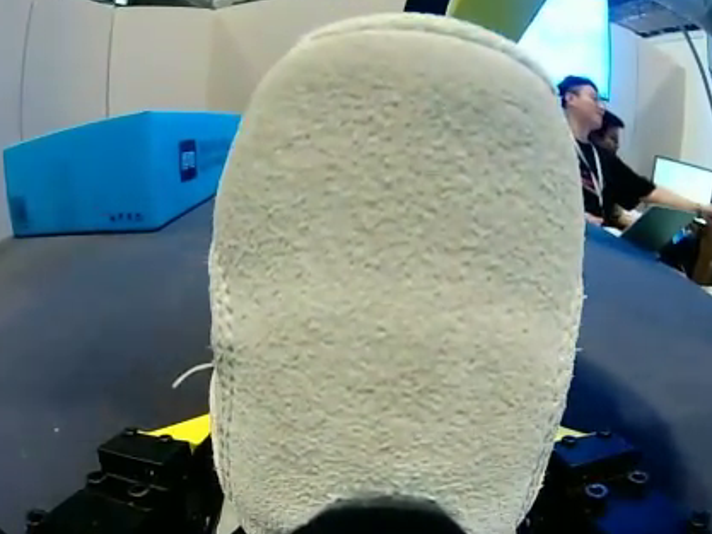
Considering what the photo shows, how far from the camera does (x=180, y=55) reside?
2056 millimetres

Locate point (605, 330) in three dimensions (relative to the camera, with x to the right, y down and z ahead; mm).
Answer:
(174, 43, 207)

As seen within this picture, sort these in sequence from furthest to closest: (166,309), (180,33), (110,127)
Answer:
(180,33) > (110,127) > (166,309)

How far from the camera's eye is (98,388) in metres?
0.138

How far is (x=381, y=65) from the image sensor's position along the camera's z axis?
47 millimetres

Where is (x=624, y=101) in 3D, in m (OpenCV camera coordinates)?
(1.794, -1.149, 1.754)

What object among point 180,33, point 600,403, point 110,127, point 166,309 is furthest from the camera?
point 180,33

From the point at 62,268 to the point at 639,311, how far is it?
52.8 cm

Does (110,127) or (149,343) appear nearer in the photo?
(149,343)

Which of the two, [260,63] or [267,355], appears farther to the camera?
[260,63]

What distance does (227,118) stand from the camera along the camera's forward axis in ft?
1.921

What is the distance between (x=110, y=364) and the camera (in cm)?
15.6

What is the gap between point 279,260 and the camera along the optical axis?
52mm

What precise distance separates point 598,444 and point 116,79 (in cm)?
274.8

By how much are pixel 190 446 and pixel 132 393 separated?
99 mm

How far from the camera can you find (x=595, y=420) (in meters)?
0.131

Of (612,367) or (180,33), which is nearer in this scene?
(612,367)

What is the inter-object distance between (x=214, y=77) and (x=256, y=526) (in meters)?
2.854

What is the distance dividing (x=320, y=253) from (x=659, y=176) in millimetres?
2853

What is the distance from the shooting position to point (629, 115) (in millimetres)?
1784

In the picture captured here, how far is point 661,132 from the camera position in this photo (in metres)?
1.760

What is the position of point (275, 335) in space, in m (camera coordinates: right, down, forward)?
(-0.012, 0.010, 0.052)

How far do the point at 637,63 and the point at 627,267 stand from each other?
249.7 centimetres
